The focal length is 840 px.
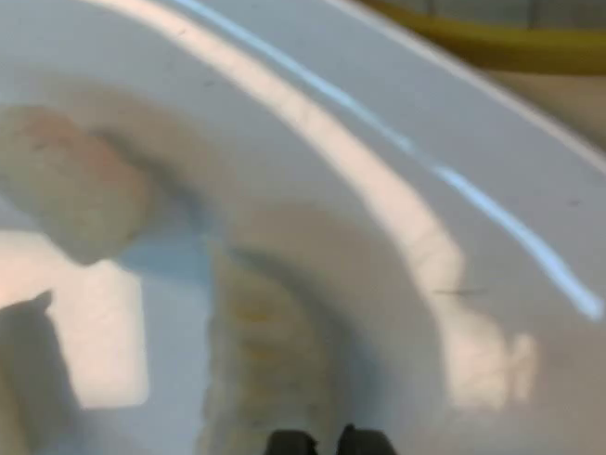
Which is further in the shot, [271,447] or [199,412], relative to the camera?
[199,412]

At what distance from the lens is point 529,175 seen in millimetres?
159

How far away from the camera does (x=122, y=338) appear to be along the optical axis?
6.69 inches

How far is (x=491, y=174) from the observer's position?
162 mm

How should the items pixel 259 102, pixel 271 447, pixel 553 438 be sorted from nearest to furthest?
pixel 271 447, pixel 553 438, pixel 259 102

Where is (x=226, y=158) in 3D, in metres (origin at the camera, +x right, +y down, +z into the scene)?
(-0.016, -0.014, 0.176)

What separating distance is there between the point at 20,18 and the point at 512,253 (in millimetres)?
122

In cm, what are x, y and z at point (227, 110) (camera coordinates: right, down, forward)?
(-1.6, -2.5, 17.9)

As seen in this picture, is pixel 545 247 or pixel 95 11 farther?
pixel 95 11

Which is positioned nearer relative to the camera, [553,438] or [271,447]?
[271,447]

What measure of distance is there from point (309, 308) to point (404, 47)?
0.179 feet

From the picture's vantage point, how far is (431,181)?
0.543ft

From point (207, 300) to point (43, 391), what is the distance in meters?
0.038

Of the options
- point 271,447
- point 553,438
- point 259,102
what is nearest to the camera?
point 271,447

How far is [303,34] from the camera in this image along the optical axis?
0.178 metres

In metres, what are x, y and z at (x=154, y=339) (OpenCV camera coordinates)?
(-0.030, 0.023, 0.169)

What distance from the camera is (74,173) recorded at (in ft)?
0.542

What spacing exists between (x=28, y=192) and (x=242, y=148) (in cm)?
4.4

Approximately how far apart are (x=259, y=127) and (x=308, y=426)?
0.207ft

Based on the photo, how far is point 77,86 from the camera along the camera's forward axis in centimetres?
18.8

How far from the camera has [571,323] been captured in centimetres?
15.2

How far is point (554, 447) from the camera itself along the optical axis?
14.7cm
